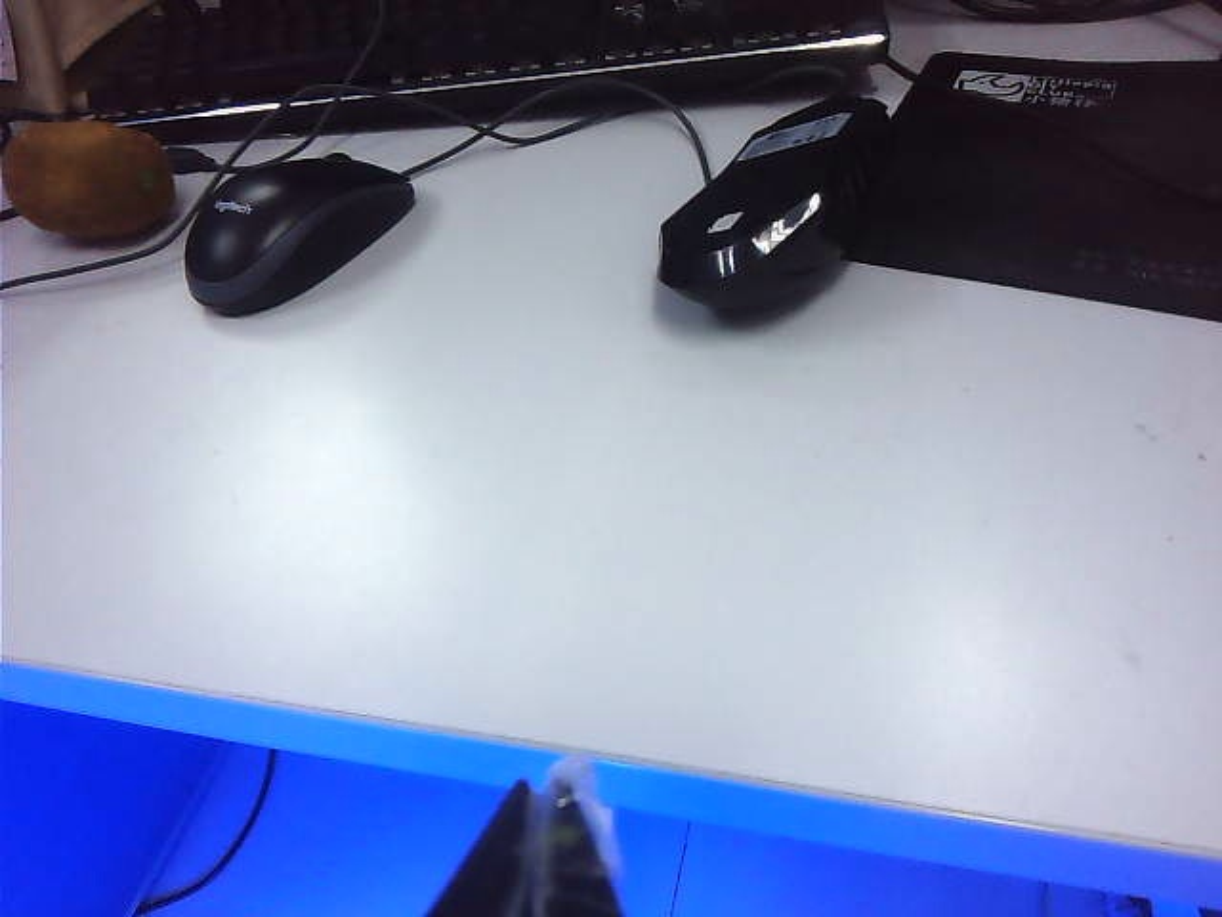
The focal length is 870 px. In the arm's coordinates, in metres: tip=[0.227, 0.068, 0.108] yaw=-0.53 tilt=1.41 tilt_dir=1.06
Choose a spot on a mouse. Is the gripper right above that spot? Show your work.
Mouse: at (277, 228)
Where the gripper would land: below the image
Offset right in the image ≈ -0.141 m
Offset up in the image ≈ 0.271 m
Image right, in the arm's axes = (cos(yaw), sin(yaw)) = (cos(-0.53), sin(-0.53)) = (0.863, -0.506)
Image up, in the arm's axes = (-sin(yaw), cos(yaw)) = (0.506, 0.863)
Move = offset right * image right + offset up * image up = -0.141 * (0.863, -0.506) + 0.271 * (0.506, 0.863) = (0.015, 0.305) m
Goal = tip + move = (0.227, 0.068) + (0.015, 0.305) = (0.242, 0.373) m
Length of the move = sqrt(0.015^2 + 0.305^2) = 0.305 m
Lined up (within 0.02 m)? 0.305 >= 0.02, so no
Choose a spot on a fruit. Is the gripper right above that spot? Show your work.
Fruit: at (86, 180)
Where the gripper would land: below the image
Offset right in the image ≈ -0.238 m
Offset up in the image ≈ 0.314 m
Image right, in the arm's axes = (cos(yaw), sin(yaw)) = (cos(-0.53), sin(-0.53)) = (0.863, -0.506)
Image up, in the arm's axes = (-sin(yaw), cos(yaw)) = (0.506, 0.863)
Move = offset right * image right + offset up * image up = -0.238 * (0.863, -0.506) + 0.314 * (0.506, 0.863) = (-0.047, 0.391) m
Goal = tip + move = (0.227, 0.068) + (-0.047, 0.391) = (0.180, 0.459) m
Length of the move = sqrt((-0.047)^2 + 0.391^2) = 0.394 m
Lined up (within 0.02 m)? 0.394 >= 0.02, so no
